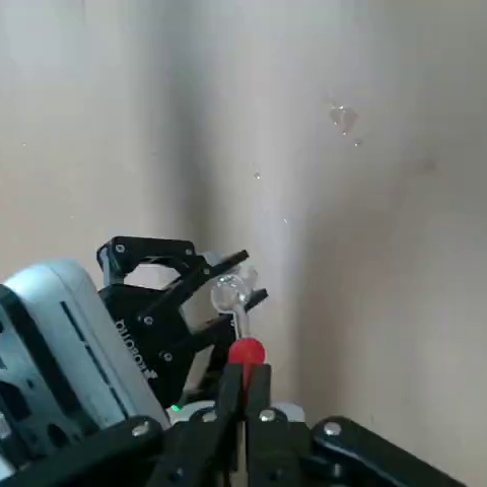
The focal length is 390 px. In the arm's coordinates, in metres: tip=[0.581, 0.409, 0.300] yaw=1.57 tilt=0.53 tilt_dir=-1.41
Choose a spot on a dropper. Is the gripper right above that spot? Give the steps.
Dropper: pixel (247, 351)
Where the gripper would land: (406, 247)
Gap right in the picture ≈ -0.006 m
Gap up in the picture ≈ 0.009 m (measured in the arm's xy plane; from this camera angle, the point appears below the landing spot)
Picture right, in the arm's axes = (cos(yaw), sin(yaw)) = (cos(1.57), sin(1.57)) = (0.001, 1.000)
Picture up, in the arm's axes = (-sin(yaw), cos(yaw)) = (-1.000, 0.001)
Move = gap right × picture right + gap up × picture up = -0.006 × (0.001, 1.000) + 0.009 × (-1.000, 0.001) = (-0.009, -0.006) m
Goal = tip + move = (0.581, 0.409) + (-0.009, -0.006) = (0.572, 0.403) m
Distance to move = √((-0.009)² + (-0.006)²) = 0.011 m
Lined up (within 0.02 m)? 0.011 < 0.02, so yes
